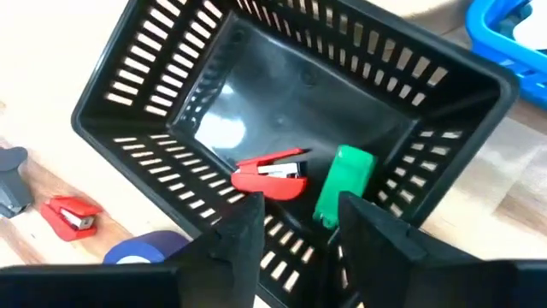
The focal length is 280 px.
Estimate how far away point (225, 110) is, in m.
0.167
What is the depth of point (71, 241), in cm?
21.2
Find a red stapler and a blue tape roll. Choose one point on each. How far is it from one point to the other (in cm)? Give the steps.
Red stapler: pixel (278, 180), depth ≈ 13.9 cm
Blue tape roll: pixel (149, 248), depth ≈ 16.0 cm
Offset in the image plane ≈ 8.6 cm
Depth offset = 16.0 - 13.9 = 2.1 cm
Total distance = √(offset in the image plane² + depth offset²) = √(8.6² + 2.1²) = 8.9 cm
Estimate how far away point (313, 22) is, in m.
0.120
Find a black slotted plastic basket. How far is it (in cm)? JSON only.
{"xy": [232, 80], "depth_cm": 16.5}
